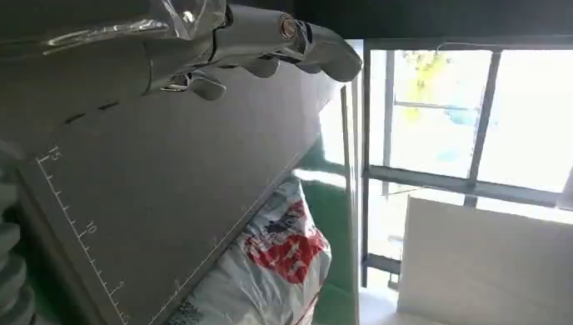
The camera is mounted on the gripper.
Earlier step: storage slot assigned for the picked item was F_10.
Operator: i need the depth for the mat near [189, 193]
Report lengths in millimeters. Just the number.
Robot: 220
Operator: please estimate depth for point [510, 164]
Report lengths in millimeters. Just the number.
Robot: 2105
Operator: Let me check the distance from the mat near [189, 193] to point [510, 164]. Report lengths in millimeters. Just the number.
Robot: 2325
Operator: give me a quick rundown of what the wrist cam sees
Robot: A dark grey board with white ruler markings lies on a green surface, with a white plastic bag with red print next to it. Dark gripper fingers reach in from the upper left. On the right there's a bright window with a plain pale panel in front of it.
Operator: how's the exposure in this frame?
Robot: The window side is blown out by bright daylight while the gripper side is quite dark.
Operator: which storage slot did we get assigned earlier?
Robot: Slot F_10
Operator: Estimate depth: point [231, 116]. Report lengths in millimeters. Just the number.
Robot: 262
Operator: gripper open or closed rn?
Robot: It looks open, with the fingers extended and nothing visibly held.
